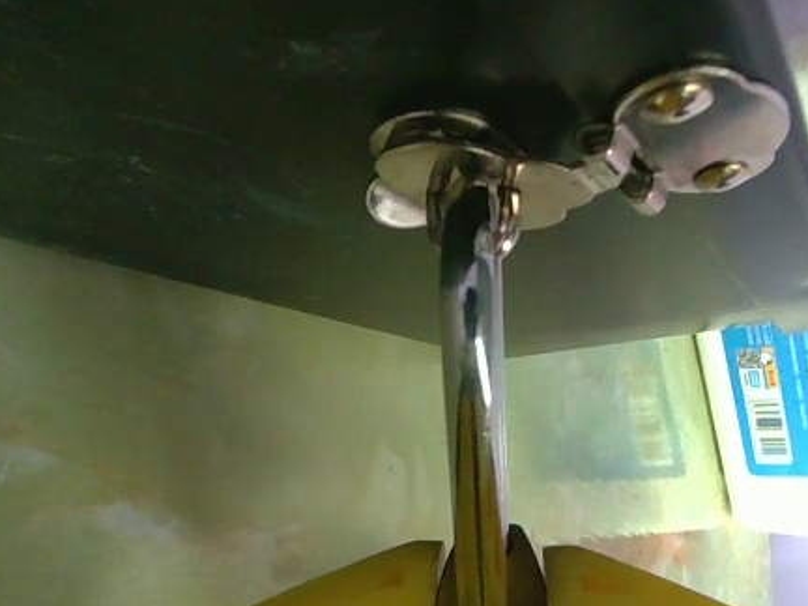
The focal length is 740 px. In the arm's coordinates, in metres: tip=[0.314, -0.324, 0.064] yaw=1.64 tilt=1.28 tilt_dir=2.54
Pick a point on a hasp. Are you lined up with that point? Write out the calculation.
Hasp: at (505, 171)
Where the gripper would land, going straight down: (224, 538)
Error right in the image ~ -0.034 m (measured parallel to the ground, though from here the point appears right of the landing spot)
Error up in the image ~ 0.032 m
Image right, in the arm's axes = (cos(yaw), sin(yaw)) = (cos(1.64), sin(1.64)) = (-0.069, 0.998)
Image up, in the arm's axes = (-sin(yaw), cos(yaw)) = (-0.998, -0.069)
Move = error right * image right + error up * image up = -0.034 * (-0.069, 0.998) + 0.032 * (-0.998, -0.069) = (-0.030, -0.036) m
New position = tip + move = (0.314, -0.324) + (-0.030, -0.036) = (0.284, -0.360) m
Length of the move = sqrt((-0.030)**2 + (-0.036)**2) = 0.047 m
Lined up (within 0.02 m)? 0.047 >= 0.02, so no
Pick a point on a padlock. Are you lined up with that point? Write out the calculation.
Padlock: at (483, 479)
Where the gripper would land, going straight down: (224, 538)
Error right in the image ~ -0.026 m (measured parallel to the ground, though from here the point appears right of the landing spot)
Error up in the image ~ 0.005 m
Image right, in the arm's axes = (cos(yaw), sin(yaw)) = (cos(1.64), sin(1.64)) = (-0.069, 0.998)
Image up, in the arm's axes = (-sin(yaw), cos(yaw)) = (-0.998, -0.069)
Move = error right * image right + error up * image up = -0.026 * (-0.069, 0.998) + 0.005 * (-0.998, -0.069) = (-0.003, -0.026) m
New position = tip + move = (0.314, -0.324) + (-0.003, -0.026) = (0.311, -0.350) m
Length of the move = sqrt((-0.003)**2 + (-0.026)**2) = 0.026 m
Lined up (within 0.02 m)? 0.026 >= 0.02, so no
